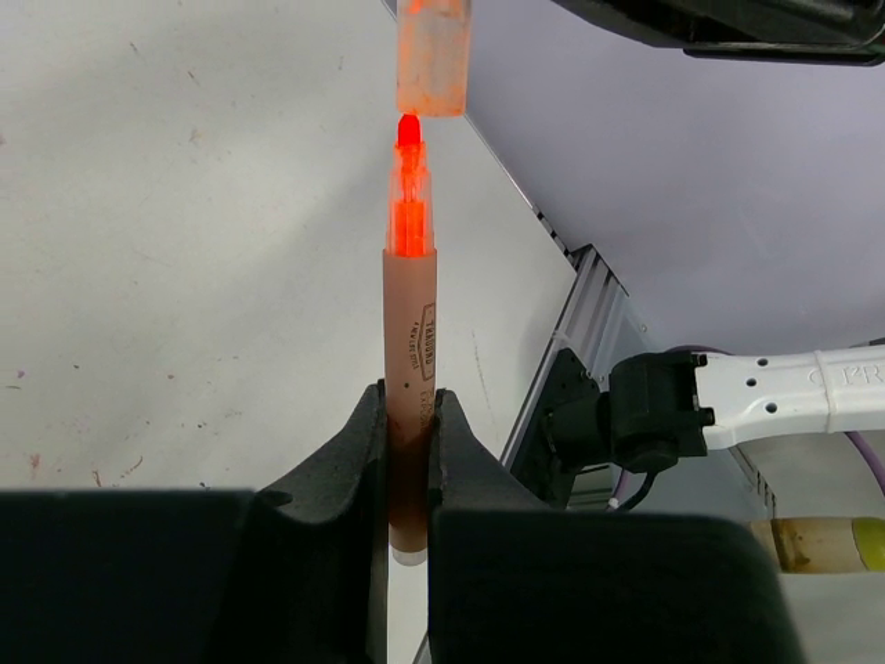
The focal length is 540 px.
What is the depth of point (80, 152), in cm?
30.2
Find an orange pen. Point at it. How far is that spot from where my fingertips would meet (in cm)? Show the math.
Where the fingertips would meet: at (418, 400), depth ≈ 14.9 cm
Orange pen: at (410, 255), depth ≈ 10.5 cm
Forward = object depth - fingertip depth = 10.5 - 14.9 = -4.4 cm
Right of the fingertips ≈ 0.0 cm
Down from the fingertips ≈ -3.3 cm
Total distance = √(forward² + right² + down²) = √((-4.4)² + 0.0² + (-3.3)²) = 5.5 cm
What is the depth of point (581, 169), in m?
0.644
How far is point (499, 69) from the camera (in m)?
0.606
